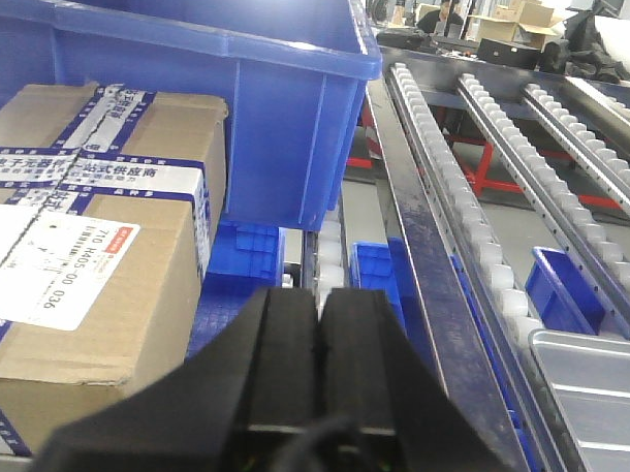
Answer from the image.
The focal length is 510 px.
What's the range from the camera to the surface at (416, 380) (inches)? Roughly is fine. 3 in
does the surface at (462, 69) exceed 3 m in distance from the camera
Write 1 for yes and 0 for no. 0
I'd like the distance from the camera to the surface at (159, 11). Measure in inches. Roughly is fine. 29 in
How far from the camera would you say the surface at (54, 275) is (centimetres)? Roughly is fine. 23 cm
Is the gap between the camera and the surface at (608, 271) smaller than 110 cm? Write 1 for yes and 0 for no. 1
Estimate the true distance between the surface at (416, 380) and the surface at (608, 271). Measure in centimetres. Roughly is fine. 55 cm
